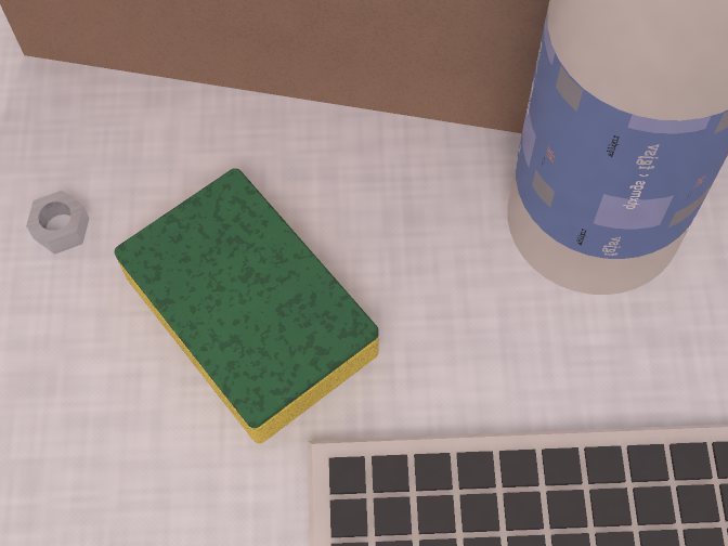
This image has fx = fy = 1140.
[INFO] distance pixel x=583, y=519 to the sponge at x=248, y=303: 7.0 inches
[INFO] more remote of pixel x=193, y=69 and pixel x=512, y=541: pixel x=193, y=69
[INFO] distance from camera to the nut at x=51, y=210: 22.6 inches
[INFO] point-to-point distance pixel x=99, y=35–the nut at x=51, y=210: 3.8 inches
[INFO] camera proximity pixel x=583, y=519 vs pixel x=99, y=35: pixel x=583, y=519
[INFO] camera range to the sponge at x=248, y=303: 20.7 inches
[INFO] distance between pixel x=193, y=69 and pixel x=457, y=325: 7.8 inches
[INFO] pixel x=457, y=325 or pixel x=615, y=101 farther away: pixel x=457, y=325
